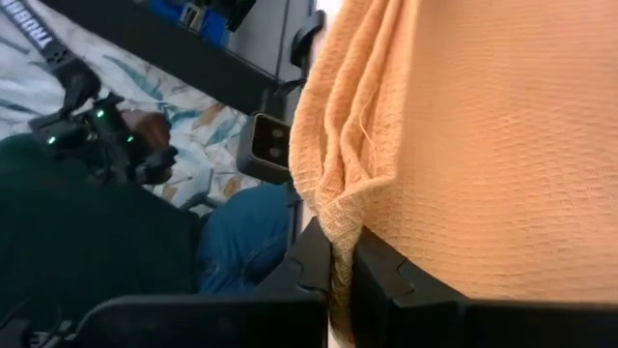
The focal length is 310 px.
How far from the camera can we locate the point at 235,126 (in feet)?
6.368

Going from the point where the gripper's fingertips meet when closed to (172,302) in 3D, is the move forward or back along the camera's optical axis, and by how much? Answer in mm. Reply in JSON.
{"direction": "back", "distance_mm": 74}

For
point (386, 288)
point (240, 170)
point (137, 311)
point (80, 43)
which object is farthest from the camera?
point (80, 43)

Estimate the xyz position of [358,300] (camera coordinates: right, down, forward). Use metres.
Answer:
(0.013, 0.032, 0.080)

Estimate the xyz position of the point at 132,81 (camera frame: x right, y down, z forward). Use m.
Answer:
(-0.960, -0.511, 1.687)

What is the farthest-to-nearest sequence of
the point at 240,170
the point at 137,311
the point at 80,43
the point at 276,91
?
the point at 80,43 > the point at 276,91 > the point at 240,170 > the point at 137,311

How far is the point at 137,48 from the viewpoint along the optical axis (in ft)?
5.219

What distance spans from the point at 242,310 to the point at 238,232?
732mm

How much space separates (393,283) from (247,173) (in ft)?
0.648

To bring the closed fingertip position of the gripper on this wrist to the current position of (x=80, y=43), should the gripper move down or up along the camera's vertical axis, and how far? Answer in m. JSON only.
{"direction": "up", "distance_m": 0.677}

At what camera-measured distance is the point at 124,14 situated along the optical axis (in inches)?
58.85

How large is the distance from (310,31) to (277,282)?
0.309m

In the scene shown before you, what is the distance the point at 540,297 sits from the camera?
11.3 cm

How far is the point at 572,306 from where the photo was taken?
0.035m

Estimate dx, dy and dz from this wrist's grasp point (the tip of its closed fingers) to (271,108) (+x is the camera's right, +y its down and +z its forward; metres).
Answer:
(-0.044, -0.077, 0.164)

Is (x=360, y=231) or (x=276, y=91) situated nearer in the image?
(x=360, y=231)

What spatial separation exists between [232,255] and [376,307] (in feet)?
2.321

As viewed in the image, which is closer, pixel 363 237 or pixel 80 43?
pixel 363 237

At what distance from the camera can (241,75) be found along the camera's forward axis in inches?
70.48

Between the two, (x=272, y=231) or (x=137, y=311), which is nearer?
(x=137, y=311)

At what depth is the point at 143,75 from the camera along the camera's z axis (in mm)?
1703

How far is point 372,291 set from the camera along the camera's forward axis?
0.069 metres

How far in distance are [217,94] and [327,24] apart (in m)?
1.646

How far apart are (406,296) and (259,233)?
69.2cm

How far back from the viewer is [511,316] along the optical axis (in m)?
0.035

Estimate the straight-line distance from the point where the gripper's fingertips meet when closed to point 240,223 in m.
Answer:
0.664

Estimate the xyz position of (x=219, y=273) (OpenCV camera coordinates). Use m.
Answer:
(-0.208, 0.224, 0.721)
